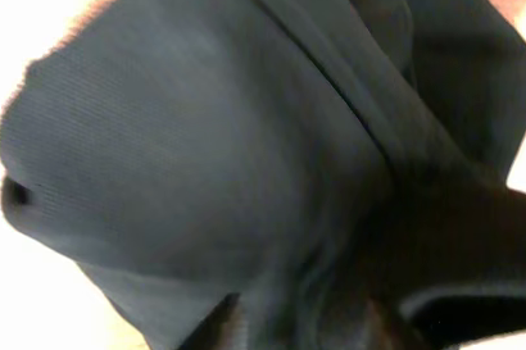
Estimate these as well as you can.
Prompt: Lateral shift needed to align the end effector with the garment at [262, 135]? (in meters)
Response: 0.017 left

Prompt: Does the TCP fall short of the garment after 0.04 metres along its heading? Return a boolean.
Response: true

Prompt: In the end effector's frame, what's the up/down move from the current aim to the garment? (in meters)
Response: 0.015 up

